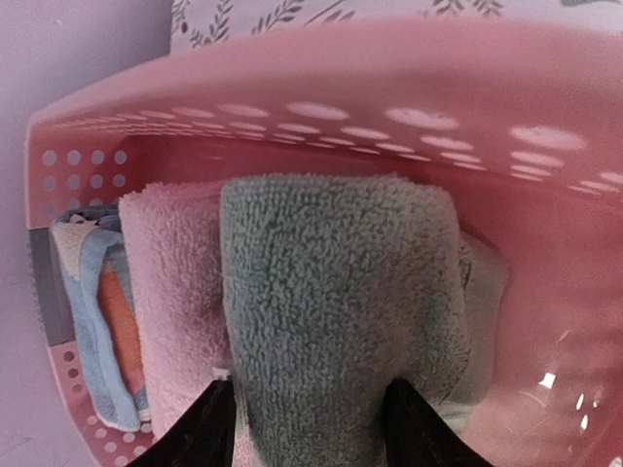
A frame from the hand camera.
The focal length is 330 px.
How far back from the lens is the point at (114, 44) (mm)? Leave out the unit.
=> 202
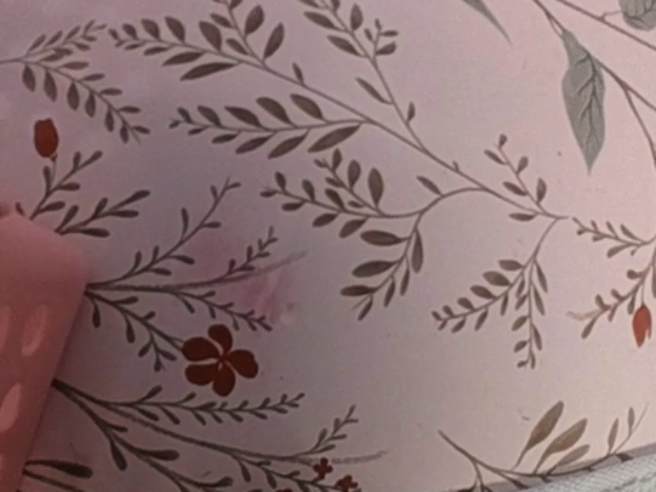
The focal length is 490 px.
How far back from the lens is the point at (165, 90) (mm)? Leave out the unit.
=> 101
